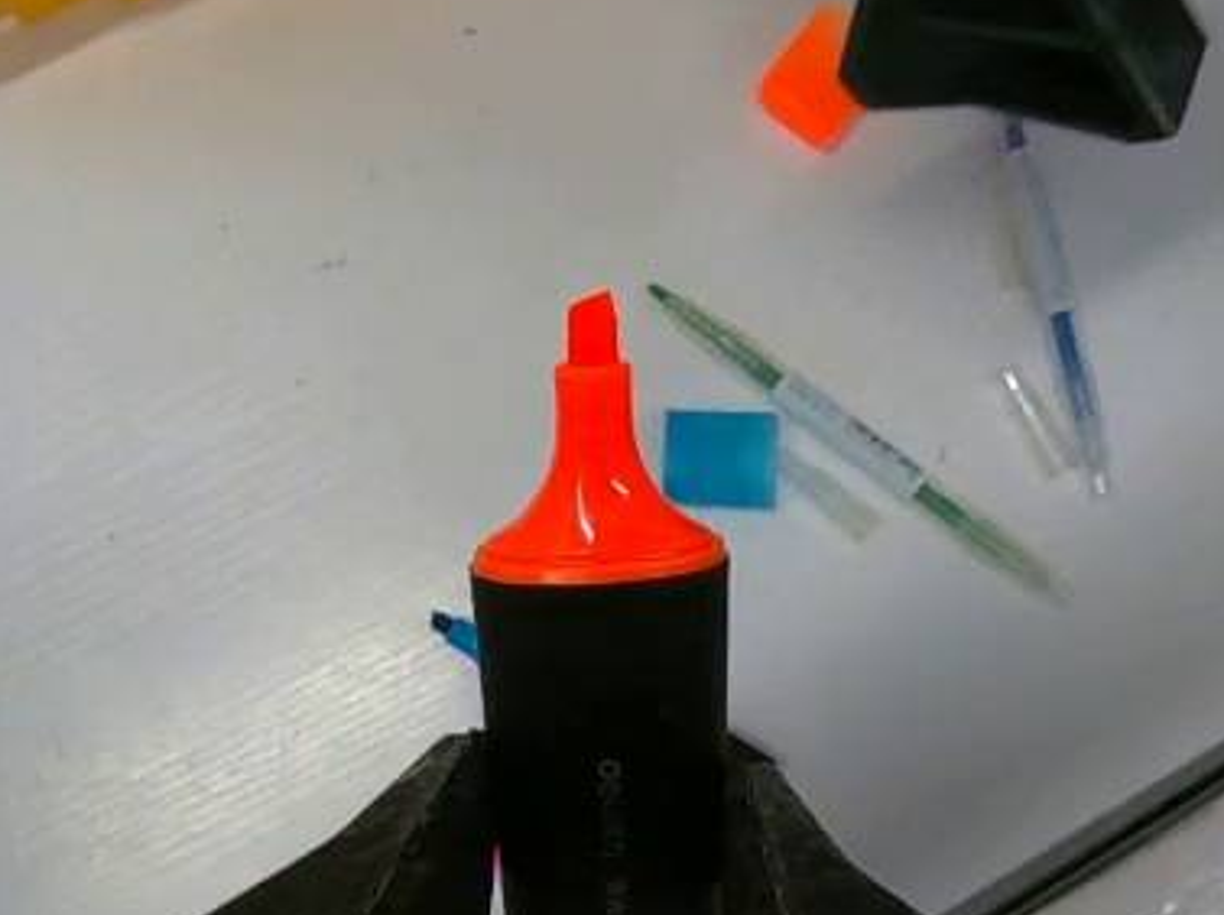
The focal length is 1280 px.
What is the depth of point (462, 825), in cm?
12.1
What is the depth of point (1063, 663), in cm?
35.8
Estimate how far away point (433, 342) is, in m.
0.35
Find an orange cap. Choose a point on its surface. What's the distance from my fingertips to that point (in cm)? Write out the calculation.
Where the fingertips would meet: pixel (607, 777), depth ≈ 14.9 cm
Orange cap: pixel (810, 82), depth ≈ 35.5 cm
Forward = object depth - fingertip depth = 35.5 - 14.9 = 20.6 cm
Right of the fingertips ≈ 4.8 cm
Down from the fingertips ≈ -17.1 cm
Straight-line distance = √(forward² + right² + down²) = √(20.6² + 4.8² + (-17.1)²) = 27.2 cm
